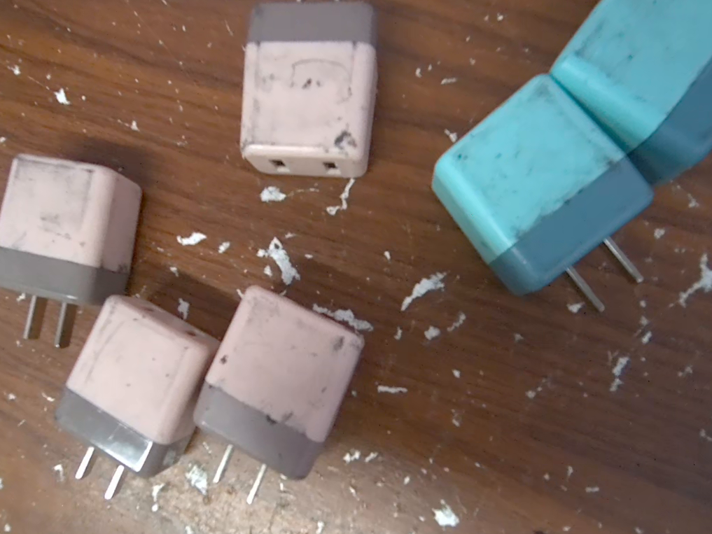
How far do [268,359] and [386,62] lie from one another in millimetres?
107

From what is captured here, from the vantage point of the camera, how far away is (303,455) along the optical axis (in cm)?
13.8

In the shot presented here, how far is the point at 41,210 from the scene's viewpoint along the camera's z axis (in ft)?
0.490

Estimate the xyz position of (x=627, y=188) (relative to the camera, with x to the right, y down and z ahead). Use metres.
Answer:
(0.072, -0.019, 0.142)

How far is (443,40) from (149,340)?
0.456 feet

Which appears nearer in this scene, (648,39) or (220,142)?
(648,39)

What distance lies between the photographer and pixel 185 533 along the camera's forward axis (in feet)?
0.531

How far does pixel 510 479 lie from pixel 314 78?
0.136 metres

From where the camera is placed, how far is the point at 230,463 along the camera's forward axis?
0.164 m

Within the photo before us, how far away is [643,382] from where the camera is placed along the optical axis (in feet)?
0.533

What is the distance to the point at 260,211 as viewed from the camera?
0.570 ft

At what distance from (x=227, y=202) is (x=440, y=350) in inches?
3.61

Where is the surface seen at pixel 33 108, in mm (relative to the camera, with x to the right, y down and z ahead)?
(-134, -61, 182)

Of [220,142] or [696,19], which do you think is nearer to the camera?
[696,19]

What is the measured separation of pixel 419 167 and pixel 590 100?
0.168ft

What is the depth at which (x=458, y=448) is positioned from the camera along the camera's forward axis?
0.162 m

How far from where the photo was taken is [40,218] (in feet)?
0.489

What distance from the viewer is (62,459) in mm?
167

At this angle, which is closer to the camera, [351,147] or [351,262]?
[351,147]

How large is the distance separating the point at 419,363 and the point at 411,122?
79 millimetres

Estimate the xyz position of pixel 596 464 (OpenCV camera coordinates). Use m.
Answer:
(0.076, 0.060, 0.160)
